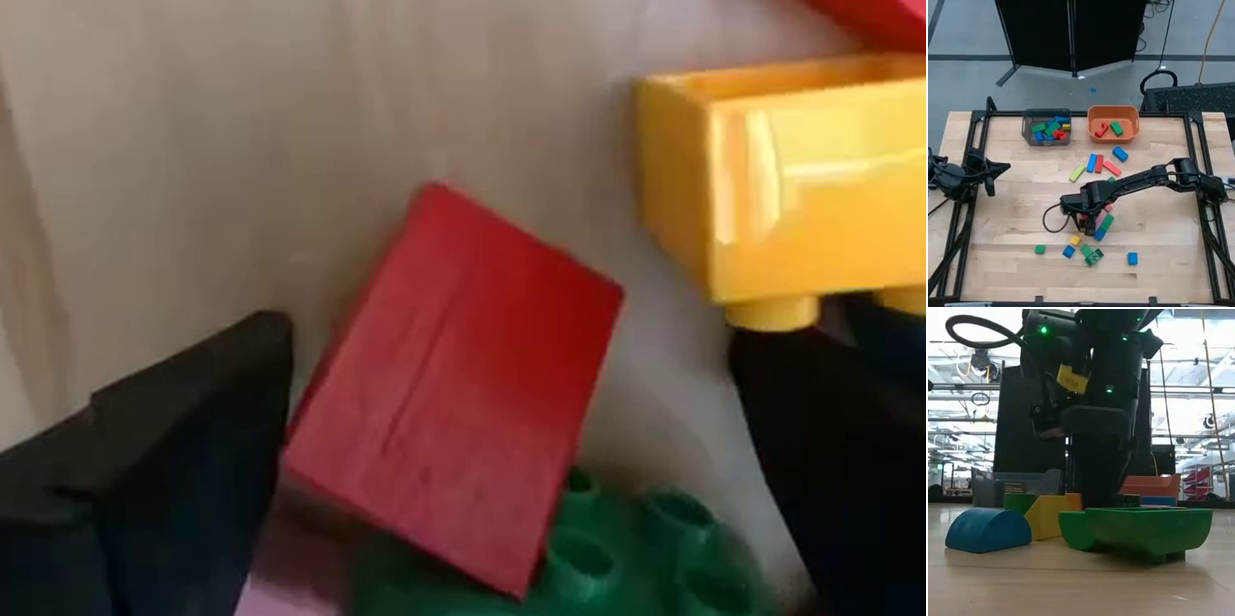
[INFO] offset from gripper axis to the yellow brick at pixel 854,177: right by 1.0 inches, up by 1.3 inches
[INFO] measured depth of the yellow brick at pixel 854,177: 2.8 inches
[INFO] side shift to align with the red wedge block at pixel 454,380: left by 0.4 inches
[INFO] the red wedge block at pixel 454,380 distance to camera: 3.5 inches
